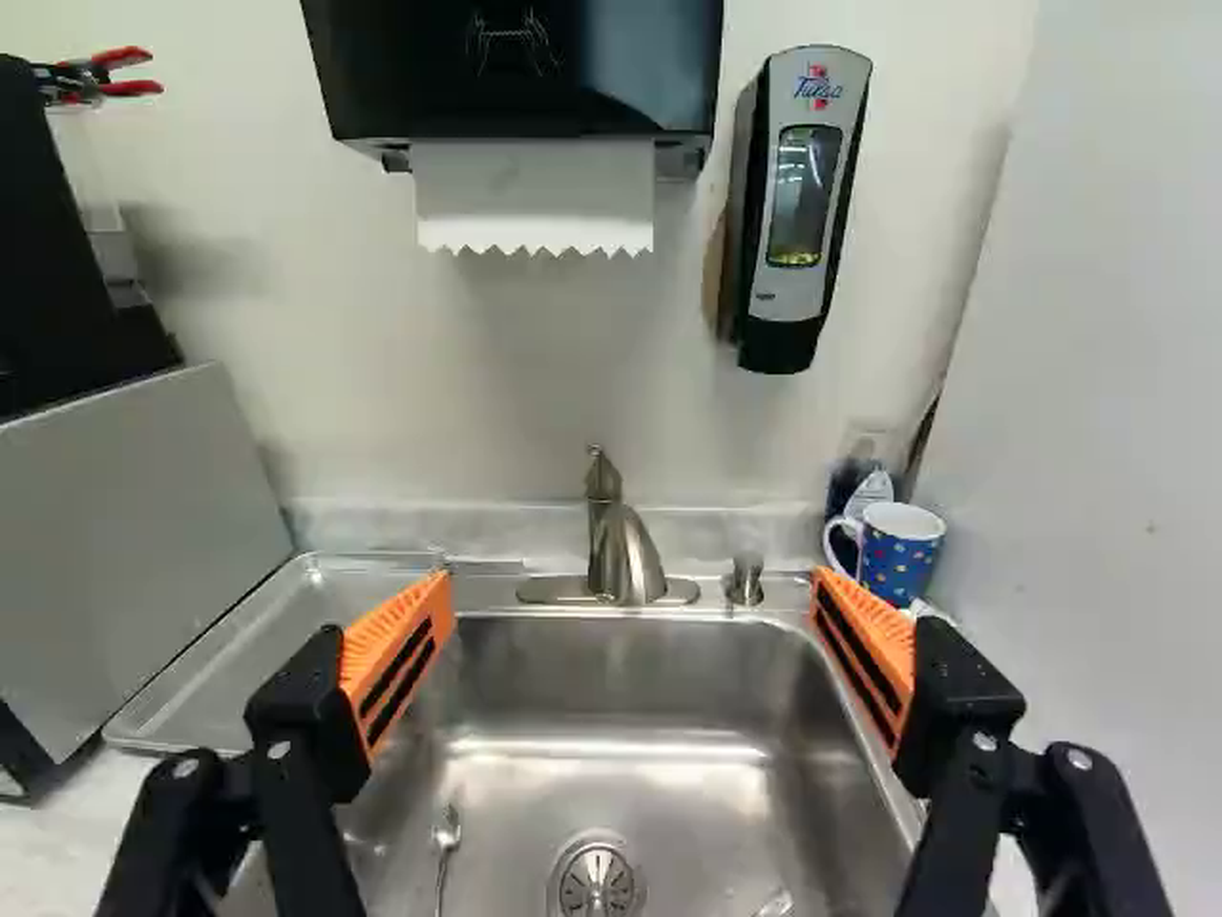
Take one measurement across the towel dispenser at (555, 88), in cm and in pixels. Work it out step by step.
Real size ≈ 28.7 cm
Endpoints: (323, 88), (716, 88)
Size in the image = 716 − 323 = 393 px
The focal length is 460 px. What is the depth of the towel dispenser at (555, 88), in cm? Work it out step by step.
Distance from the camera = focal length × real size ÷ size in the image = 460 × 28.7 ÷ 393 = 33.6 cm
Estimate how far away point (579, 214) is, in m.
0.381
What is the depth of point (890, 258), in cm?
55.3
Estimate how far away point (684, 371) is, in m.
0.626
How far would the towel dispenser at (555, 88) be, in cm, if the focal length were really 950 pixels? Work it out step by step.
Distance from the camera = focal length × real size ÷ size in the image = 950 × 28.7 ÷ 393 = 69.4 cm
